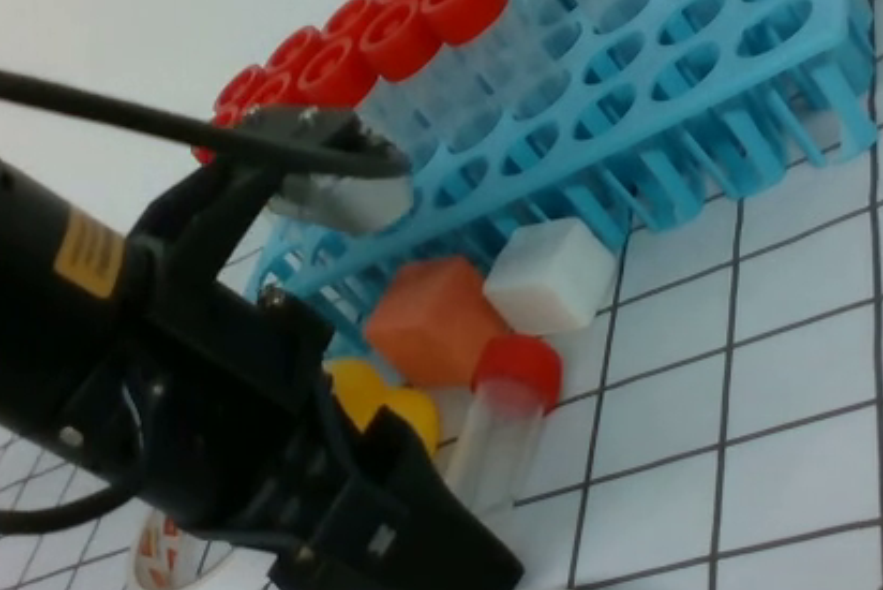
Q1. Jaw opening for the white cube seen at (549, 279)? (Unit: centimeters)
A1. roughly 4.0 cm

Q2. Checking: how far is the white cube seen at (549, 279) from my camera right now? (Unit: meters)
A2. roughly 0.425 m

